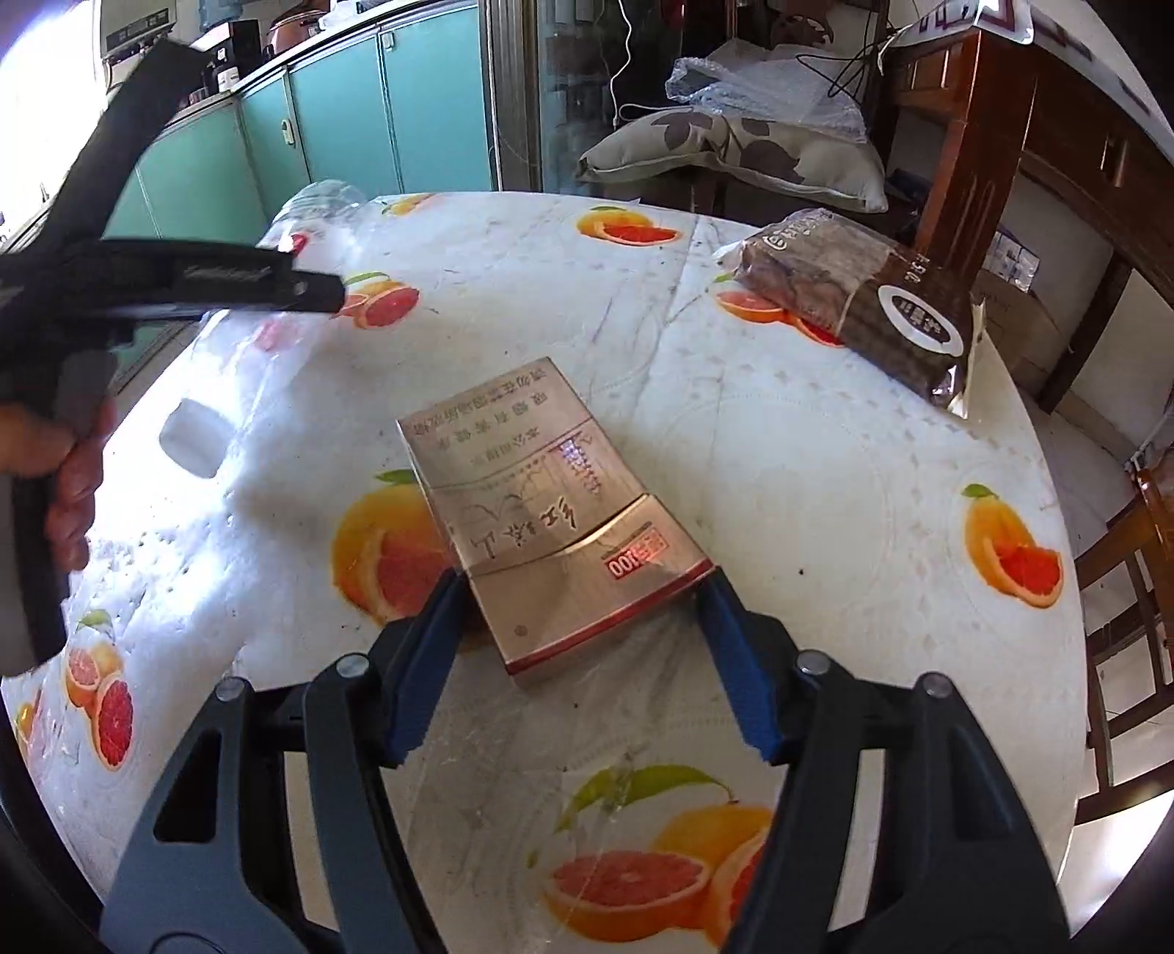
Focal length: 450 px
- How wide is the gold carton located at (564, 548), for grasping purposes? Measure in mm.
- 50 millimeters.
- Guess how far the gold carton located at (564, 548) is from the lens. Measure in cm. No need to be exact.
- 11 centimeters.
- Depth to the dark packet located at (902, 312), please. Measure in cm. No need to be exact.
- 17 centimeters.
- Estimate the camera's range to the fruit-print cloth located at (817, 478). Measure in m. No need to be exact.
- 0.15 meters.
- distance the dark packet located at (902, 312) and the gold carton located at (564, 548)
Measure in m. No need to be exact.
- 0.19 meters.
